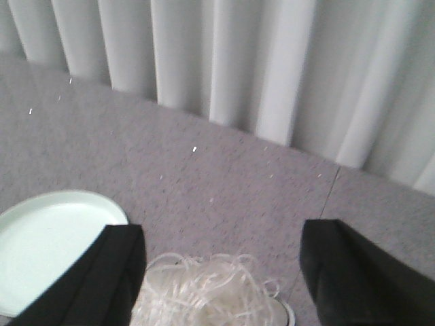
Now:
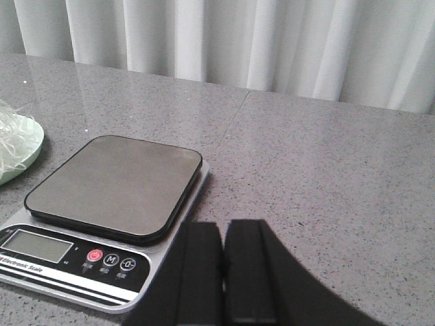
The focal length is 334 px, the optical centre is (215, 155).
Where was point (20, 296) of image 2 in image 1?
out of view
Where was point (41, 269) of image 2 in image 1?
out of view
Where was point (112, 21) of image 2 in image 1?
[200, 69]
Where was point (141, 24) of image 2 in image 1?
[230, 80]
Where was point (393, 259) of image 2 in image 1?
out of view
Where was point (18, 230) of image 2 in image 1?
out of view
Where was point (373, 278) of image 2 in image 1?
out of view
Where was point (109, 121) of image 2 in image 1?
[190, 206]
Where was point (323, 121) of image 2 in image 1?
[425, 236]
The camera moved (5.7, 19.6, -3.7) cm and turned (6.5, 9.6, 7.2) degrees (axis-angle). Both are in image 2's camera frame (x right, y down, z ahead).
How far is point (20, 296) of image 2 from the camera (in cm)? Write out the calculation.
In image 1: out of view, so can't triangulate
Estimated depth ≈ 26.6 cm
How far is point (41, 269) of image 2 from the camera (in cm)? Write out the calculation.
In image 1: out of view, so can't triangulate
Estimated depth ≈ 26.3 cm
